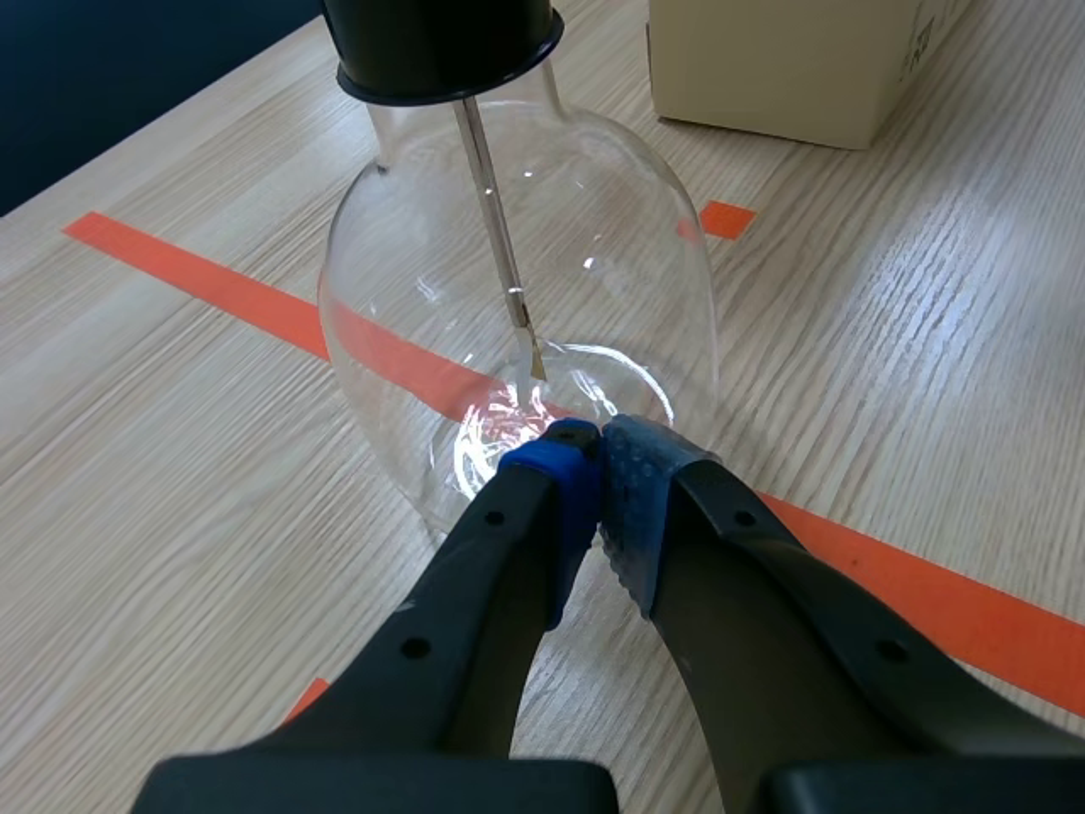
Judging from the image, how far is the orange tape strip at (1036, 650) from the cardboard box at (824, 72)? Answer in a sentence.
The distance separating the orange tape strip at (1036, 650) and the cardboard box at (824, 72) is roughly 210 mm.
